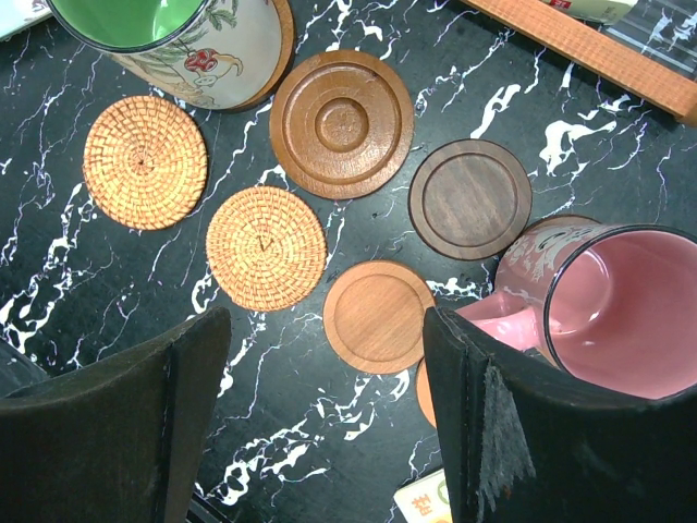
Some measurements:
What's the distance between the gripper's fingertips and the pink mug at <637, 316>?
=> 22.2 centimetres
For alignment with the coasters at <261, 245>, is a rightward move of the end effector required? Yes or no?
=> no
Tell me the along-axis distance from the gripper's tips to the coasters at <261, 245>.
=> 14.7 centimetres
